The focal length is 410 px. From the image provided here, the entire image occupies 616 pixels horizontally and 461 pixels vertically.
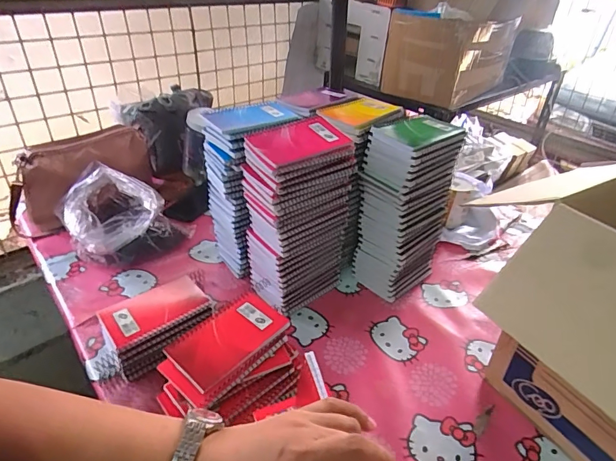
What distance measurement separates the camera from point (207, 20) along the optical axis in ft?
3.480

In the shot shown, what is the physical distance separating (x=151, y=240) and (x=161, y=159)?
36.7 cm

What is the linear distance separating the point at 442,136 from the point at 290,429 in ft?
1.598

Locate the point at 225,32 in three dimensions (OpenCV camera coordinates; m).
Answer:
(-0.220, -0.536, 1.106)

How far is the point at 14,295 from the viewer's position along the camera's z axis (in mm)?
1022

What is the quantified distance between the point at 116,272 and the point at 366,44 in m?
0.944

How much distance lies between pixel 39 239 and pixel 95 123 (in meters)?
0.319

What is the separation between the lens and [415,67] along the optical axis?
1073 mm

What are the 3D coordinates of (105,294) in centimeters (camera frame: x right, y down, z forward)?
(-33.6, 10.7, 70.7)

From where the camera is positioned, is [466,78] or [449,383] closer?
[449,383]

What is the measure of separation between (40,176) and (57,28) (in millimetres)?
336

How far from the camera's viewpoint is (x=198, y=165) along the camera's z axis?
40.30 inches

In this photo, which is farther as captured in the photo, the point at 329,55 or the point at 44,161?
the point at 329,55

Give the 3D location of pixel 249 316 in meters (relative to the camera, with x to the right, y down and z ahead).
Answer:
(-0.076, 0.111, 0.543)

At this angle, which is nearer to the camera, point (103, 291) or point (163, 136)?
point (103, 291)

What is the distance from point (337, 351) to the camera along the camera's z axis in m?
0.629

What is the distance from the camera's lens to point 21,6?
824 millimetres

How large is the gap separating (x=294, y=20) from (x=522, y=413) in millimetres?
1164

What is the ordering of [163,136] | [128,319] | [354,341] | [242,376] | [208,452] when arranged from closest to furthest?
[208,452], [242,376], [128,319], [354,341], [163,136]

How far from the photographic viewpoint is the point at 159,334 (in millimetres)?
566

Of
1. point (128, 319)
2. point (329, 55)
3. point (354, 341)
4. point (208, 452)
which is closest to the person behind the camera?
point (208, 452)

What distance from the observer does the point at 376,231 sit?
2.243 feet

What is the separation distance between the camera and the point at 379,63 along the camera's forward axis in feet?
3.860
